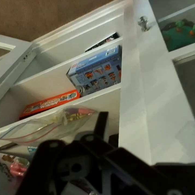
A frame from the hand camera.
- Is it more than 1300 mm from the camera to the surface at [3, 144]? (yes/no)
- No
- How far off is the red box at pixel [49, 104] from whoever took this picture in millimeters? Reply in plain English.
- About 809 mm.
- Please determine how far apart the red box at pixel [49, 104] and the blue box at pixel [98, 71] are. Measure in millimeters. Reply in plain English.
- roughly 255 mm
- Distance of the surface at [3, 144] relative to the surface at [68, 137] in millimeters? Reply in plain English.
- Around 189 mm.
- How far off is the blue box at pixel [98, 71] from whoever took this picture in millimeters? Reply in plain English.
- About 679 mm from the camera.
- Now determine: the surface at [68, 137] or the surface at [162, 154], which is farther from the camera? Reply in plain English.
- Looks like the surface at [68, 137].
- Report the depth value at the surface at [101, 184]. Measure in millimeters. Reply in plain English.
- Close to 102 mm.
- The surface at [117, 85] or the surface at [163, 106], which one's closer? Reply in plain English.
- That's the surface at [163, 106].
